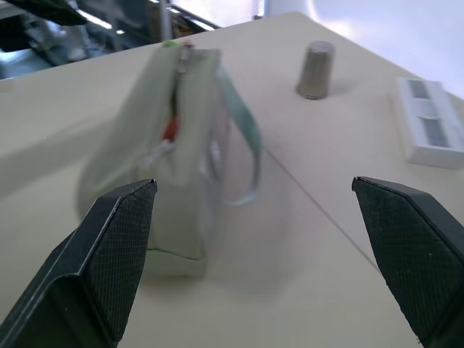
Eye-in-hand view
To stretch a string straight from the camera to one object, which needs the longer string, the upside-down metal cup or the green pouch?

the upside-down metal cup

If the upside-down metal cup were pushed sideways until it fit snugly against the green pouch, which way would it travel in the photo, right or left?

left

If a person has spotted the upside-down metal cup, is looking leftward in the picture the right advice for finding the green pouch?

yes

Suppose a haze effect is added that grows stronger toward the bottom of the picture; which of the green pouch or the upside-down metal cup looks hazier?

the green pouch

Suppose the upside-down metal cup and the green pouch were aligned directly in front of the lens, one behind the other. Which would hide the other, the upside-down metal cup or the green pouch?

the green pouch

